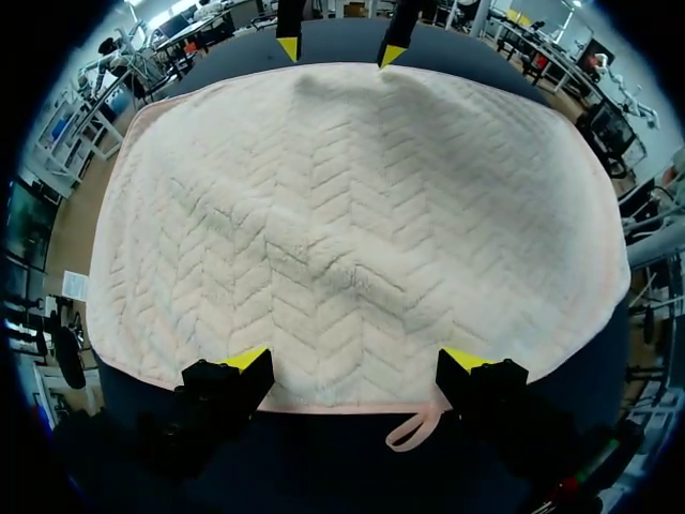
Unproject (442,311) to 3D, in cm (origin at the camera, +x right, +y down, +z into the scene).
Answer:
(5.3, 2.7, 12.3)

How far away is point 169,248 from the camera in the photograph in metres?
0.13

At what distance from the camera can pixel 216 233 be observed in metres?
0.13

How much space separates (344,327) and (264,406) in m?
0.07

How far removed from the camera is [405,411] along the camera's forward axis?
0.11 meters

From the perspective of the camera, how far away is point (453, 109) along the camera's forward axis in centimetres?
16.6

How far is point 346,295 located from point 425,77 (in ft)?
0.81

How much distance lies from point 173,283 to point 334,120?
173mm

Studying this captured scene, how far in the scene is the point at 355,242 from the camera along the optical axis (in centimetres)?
13.2

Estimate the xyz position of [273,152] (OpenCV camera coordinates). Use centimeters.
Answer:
(-5.8, -8.4, 14.8)

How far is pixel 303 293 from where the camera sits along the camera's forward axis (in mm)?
125

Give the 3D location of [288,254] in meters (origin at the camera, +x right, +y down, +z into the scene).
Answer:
(-0.037, -0.006, 0.130)

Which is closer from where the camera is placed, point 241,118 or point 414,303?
point 414,303

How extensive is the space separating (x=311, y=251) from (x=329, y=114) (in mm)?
121

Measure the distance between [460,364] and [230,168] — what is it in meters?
0.19

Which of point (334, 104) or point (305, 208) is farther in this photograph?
point (334, 104)

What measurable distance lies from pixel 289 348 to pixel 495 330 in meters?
0.13

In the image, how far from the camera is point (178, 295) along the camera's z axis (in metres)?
0.12

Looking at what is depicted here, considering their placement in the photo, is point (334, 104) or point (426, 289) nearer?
point (426, 289)

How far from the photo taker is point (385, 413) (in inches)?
4.33

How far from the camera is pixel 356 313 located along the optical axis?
4.85 inches
